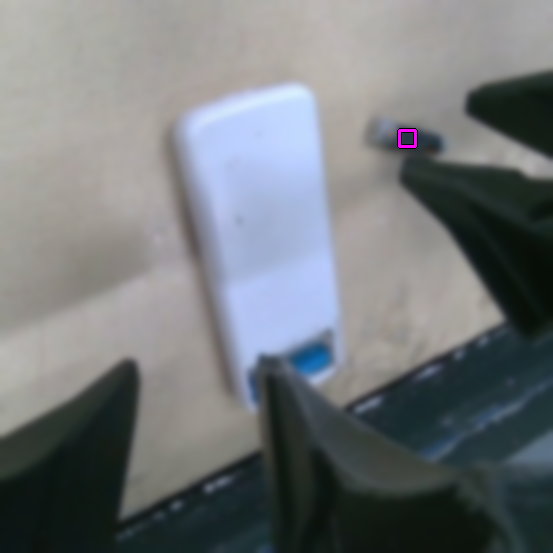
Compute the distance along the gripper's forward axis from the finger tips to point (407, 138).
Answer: 4.2 inches
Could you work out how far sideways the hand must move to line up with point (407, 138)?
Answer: 3.3 inches right
